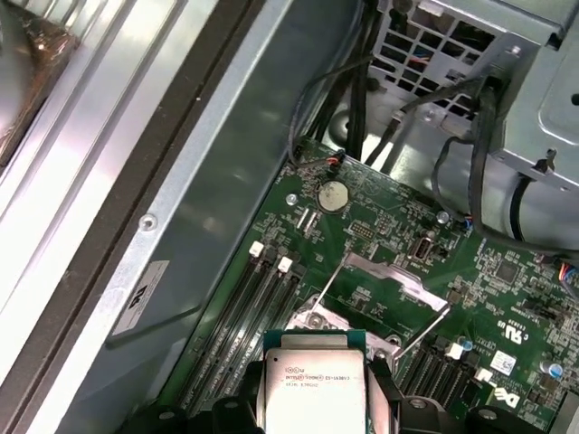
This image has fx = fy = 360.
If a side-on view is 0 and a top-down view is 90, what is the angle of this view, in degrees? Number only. 81
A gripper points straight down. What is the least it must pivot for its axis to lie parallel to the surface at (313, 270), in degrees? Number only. 88
